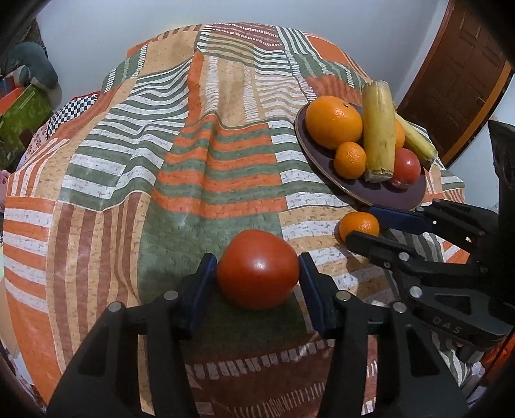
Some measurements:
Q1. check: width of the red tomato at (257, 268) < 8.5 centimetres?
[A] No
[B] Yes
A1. B

